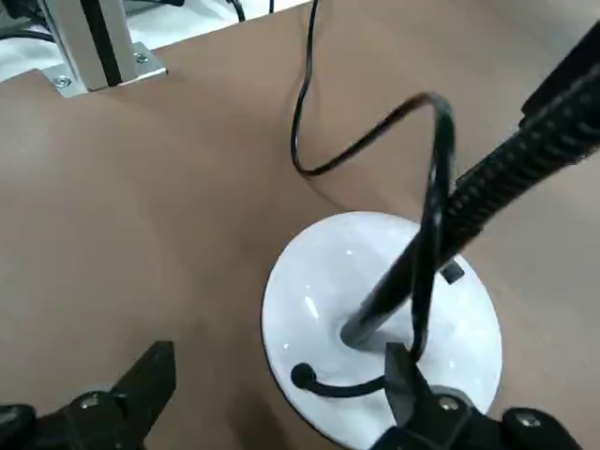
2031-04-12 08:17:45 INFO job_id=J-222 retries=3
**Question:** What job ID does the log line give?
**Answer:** J-222

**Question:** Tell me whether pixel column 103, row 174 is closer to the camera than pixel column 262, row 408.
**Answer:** no

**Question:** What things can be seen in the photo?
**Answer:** A round white base with a black ribbed stem, black cables, black gripper fingers, a metal post with a bracket, and a brown surface.

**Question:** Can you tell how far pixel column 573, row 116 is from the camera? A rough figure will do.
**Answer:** about 6 centimeters

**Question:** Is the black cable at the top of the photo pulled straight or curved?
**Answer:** Curved

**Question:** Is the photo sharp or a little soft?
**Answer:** A little soft

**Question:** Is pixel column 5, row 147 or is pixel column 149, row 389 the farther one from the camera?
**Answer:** pixel column 5, row 147

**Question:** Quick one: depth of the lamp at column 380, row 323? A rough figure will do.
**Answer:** about 16 centimeters

